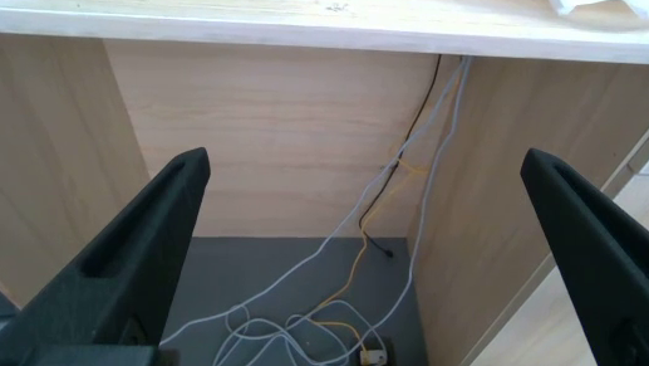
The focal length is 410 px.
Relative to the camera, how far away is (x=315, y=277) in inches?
46.54

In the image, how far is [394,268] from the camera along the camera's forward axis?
1212 mm

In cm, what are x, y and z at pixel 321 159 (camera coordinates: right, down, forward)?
(-1.1, -5.9, 103.6)

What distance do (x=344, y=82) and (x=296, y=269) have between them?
0.578 m

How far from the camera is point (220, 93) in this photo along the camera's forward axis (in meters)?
0.887

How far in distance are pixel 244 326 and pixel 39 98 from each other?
723 mm

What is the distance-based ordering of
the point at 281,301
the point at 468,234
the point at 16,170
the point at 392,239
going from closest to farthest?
the point at 16,170, the point at 468,234, the point at 281,301, the point at 392,239

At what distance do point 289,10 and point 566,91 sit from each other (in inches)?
15.99

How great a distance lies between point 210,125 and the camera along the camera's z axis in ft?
3.113

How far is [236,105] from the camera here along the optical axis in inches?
35.74

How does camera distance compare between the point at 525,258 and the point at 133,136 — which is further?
the point at 133,136

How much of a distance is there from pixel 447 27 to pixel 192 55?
2.034 ft

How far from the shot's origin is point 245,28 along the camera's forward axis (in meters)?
0.318

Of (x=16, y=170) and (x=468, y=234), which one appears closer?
(x=16, y=170)

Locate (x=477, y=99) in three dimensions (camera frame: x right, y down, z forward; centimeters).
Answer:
(29.6, -16.1, 79.0)

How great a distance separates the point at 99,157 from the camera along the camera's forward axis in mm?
795

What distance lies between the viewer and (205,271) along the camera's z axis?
46.17 inches

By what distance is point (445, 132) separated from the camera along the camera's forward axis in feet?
3.101

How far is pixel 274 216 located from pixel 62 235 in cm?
59.5

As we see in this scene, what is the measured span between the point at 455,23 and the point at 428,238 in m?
0.805

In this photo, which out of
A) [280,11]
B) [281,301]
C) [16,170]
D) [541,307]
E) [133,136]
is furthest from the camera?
[281,301]

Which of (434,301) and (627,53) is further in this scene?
(434,301)

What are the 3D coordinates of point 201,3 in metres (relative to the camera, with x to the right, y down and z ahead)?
(-0.097, -0.141, 0.320)
